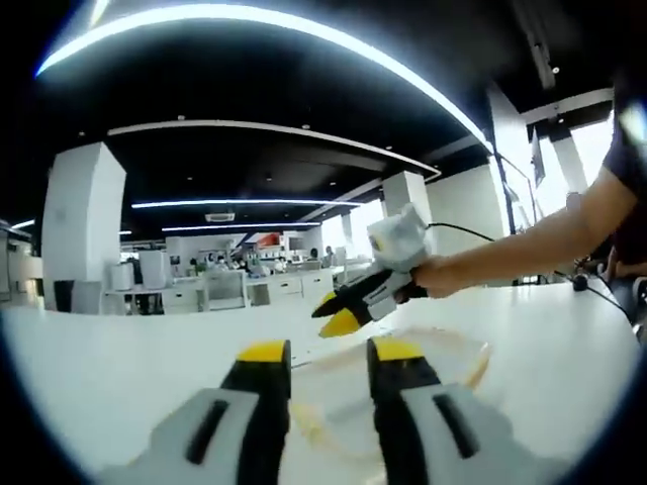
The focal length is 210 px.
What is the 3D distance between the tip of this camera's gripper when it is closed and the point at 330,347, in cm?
33.1

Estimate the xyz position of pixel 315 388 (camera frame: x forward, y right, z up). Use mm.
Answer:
(256, -17, -212)

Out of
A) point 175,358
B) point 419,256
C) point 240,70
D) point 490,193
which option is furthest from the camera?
point 490,193

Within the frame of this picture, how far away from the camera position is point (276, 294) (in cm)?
225.9

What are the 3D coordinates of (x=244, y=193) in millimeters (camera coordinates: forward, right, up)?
(4719, -1984, 1159)

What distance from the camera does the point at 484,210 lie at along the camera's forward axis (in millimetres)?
3825

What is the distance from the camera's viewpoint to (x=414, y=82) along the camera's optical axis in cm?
164.8

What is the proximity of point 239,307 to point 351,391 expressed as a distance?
2.00m

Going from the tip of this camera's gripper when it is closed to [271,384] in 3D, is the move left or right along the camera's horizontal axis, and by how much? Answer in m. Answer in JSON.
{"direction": "left", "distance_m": 0.020}

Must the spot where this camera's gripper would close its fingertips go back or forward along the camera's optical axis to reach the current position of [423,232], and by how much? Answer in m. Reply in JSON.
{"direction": "forward", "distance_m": 0.125}

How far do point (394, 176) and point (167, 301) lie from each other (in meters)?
4.90

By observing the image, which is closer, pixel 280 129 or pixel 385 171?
pixel 280 129

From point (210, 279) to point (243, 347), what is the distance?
5.704ft

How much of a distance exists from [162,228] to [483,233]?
27.877 ft

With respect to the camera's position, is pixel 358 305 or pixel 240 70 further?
pixel 240 70

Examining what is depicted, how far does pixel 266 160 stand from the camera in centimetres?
351.5

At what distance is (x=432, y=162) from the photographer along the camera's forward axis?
431.9cm

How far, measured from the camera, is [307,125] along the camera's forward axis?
8.158ft

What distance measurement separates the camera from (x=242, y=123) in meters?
2.37

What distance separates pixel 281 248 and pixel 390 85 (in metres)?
4.32

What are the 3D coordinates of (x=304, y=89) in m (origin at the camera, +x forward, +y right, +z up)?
(2.092, -0.275, 1.851)

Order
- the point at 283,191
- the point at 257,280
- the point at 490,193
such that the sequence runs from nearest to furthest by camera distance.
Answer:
the point at 257,280 < the point at 490,193 < the point at 283,191

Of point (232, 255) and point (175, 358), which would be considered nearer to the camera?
point (175, 358)

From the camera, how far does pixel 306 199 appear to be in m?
5.50

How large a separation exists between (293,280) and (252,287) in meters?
0.56

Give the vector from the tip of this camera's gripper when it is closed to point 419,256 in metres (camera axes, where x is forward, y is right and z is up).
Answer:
(0.129, 0.119, 0.033)

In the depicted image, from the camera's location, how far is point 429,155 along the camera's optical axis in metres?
3.98
